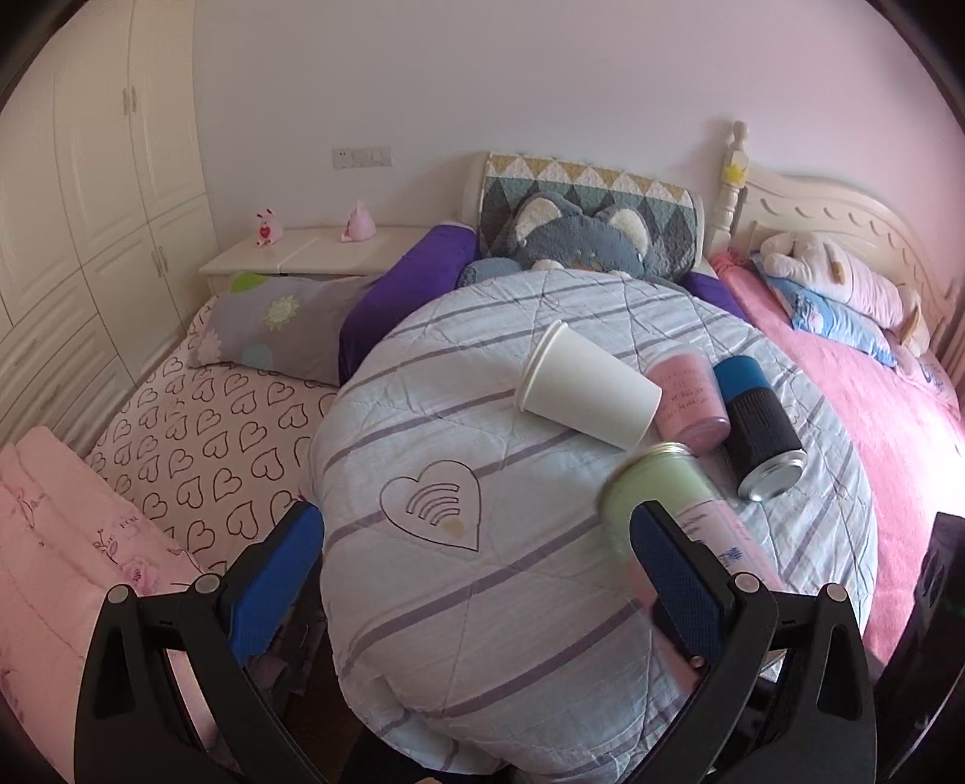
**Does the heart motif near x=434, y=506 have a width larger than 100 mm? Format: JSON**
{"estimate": false}

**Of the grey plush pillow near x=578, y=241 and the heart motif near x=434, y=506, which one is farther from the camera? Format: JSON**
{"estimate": "grey plush pillow"}

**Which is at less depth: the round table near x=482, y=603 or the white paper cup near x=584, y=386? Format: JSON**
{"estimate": "round table"}

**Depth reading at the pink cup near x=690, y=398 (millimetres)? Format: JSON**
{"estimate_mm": 240}

